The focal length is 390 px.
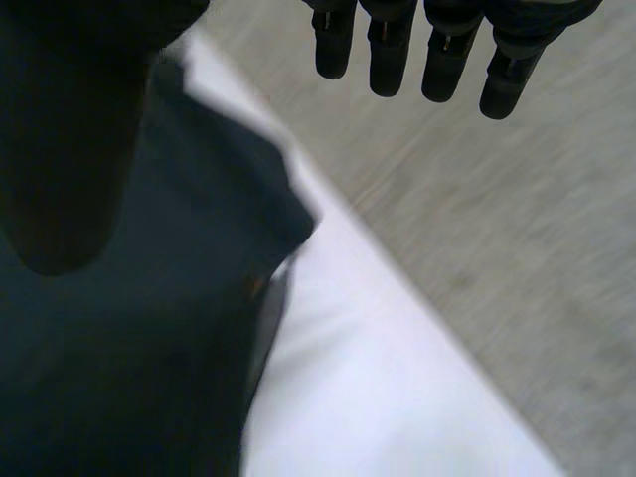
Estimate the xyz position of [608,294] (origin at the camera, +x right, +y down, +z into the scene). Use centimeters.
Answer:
(37.3, 7.5, 49.2)

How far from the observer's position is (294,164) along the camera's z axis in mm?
667

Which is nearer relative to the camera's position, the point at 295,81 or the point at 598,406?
the point at 598,406

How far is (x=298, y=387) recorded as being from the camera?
0.329 meters

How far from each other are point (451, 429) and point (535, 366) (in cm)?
20.3

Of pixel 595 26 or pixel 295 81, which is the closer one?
pixel 595 26

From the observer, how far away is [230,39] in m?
0.819

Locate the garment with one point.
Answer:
(130,348)

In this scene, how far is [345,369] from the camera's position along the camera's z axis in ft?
1.248

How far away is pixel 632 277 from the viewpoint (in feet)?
1.565

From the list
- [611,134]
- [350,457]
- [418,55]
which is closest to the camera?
[350,457]

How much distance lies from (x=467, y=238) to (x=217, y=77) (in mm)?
524

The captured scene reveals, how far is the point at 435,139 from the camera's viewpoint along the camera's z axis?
0.599m

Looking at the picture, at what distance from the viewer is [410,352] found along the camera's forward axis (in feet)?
1.590

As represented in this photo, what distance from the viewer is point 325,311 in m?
0.432

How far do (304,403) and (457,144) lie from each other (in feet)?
1.439

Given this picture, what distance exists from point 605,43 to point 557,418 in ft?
1.613

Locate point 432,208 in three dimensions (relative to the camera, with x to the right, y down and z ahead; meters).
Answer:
(0.184, -0.042, 0.608)
